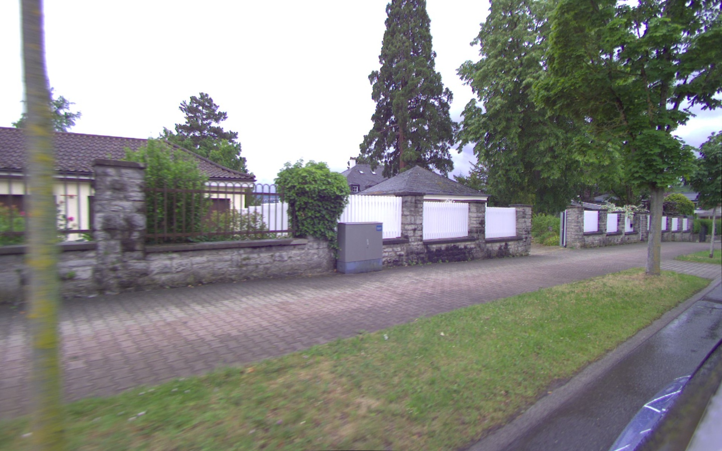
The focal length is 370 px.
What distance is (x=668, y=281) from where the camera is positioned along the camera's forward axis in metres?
8.53

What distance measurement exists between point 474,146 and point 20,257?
31.6 meters

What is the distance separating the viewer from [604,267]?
11.2 meters

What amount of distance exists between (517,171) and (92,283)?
31159mm

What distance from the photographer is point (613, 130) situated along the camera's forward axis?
9.08 metres

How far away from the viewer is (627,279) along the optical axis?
8.58 metres

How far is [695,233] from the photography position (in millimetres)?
34461

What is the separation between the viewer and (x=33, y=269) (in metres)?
5.07

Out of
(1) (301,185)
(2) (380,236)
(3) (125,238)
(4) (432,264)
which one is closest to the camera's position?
(3) (125,238)

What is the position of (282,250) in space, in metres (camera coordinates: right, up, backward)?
(-1.47, -0.56, -7.51)

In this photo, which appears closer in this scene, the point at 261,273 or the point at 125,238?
the point at 125,238

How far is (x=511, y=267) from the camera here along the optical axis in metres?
10.3

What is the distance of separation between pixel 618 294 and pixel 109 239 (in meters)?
8.87

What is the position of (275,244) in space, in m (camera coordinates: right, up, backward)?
(-1.60, -0.44, -7.38)

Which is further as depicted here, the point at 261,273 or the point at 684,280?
the point at 684,280

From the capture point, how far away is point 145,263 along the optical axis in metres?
5.97

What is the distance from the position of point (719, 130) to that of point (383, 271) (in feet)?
88.7

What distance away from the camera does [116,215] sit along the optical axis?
5.69 m

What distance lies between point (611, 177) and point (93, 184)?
30.1 m

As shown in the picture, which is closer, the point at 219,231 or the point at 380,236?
the point at 219,231

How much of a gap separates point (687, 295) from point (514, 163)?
25.9 meters

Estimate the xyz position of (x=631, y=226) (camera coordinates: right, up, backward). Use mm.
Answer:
(17656, -309, -23962)

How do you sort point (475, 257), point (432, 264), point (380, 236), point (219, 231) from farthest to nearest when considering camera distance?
point (475, 257) > point (432, 264) > point (380, 236) > point (219, 231)
